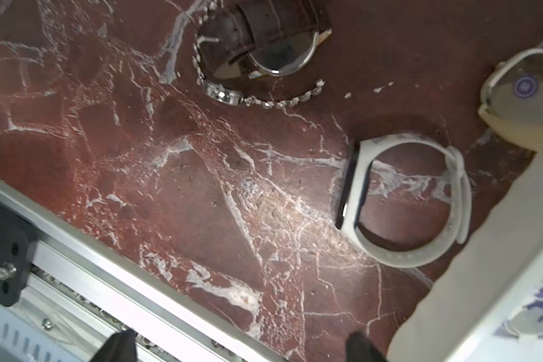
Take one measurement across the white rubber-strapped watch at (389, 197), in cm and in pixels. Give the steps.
Real size ≈ 6.3 cm
Edge pixels: (343, 189), (470, 213)
Size in the image = √((470 - 343)² + (213 - 189)²) = 129 px
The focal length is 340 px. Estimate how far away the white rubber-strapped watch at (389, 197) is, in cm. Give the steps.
Distance from the camera = focal length · real size / size in the image = 340 · 6.3 / 129 = 16.6 cm
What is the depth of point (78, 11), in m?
0.22
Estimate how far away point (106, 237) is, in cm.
24.9
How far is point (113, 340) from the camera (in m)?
0.08
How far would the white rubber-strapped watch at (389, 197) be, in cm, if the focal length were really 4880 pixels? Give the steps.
Distance from the camera = focal length · real size / size in the image = 4880 · 6.3 / 129 = 238.3 cm
